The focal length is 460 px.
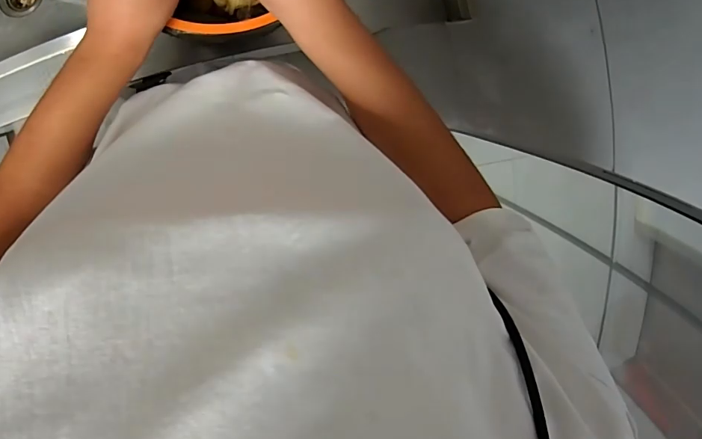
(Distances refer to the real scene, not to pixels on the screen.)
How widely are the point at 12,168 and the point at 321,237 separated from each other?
252mm

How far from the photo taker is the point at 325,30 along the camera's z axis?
343 millimetres

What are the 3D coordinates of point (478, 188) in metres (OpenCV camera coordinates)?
(0.117, -0.029, 0.409)

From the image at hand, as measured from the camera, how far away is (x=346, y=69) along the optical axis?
13.99 inches

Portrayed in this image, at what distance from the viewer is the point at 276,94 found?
0.348 m

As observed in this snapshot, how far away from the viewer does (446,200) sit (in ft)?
1.274

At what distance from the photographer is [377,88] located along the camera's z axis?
1.188ft

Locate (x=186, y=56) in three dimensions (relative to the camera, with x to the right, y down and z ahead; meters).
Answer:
(-0.268, -0.290, 0.733)

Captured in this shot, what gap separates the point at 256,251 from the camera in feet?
0.749

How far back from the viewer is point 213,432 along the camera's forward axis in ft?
0.537

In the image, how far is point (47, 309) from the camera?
0.177 m

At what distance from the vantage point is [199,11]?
456 millimetres

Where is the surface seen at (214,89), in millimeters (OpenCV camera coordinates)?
(-102, -103, 342)

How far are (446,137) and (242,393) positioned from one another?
0.291 metres
